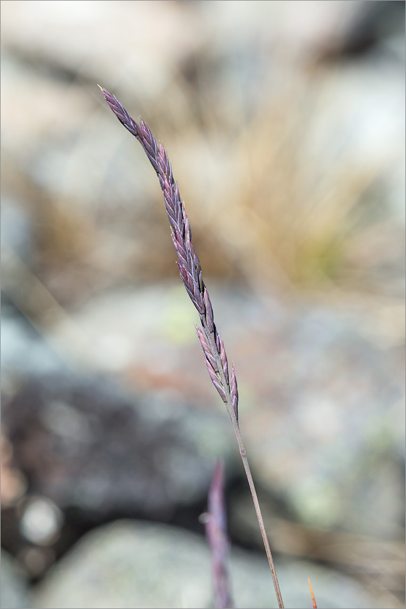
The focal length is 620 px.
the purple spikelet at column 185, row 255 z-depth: 4 inches
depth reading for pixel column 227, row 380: 4 inches
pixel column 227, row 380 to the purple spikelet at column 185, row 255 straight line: 1 inch
